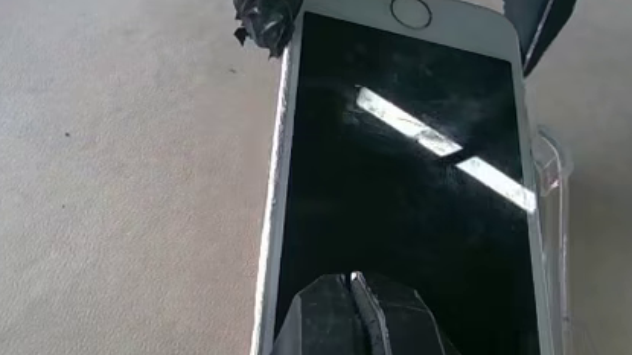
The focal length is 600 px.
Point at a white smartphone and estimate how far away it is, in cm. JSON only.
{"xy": [402, 180], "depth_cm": 11.8}
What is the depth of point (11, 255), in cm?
12.2
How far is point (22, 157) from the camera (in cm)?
13.6
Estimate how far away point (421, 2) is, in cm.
14.0
